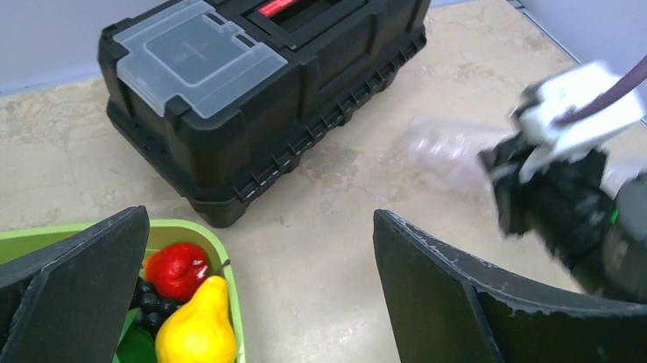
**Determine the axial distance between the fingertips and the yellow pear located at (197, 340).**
Around 0.012 m

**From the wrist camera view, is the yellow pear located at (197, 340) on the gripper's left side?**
Yes

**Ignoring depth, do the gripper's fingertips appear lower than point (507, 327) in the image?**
No

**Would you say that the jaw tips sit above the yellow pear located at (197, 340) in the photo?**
Yes

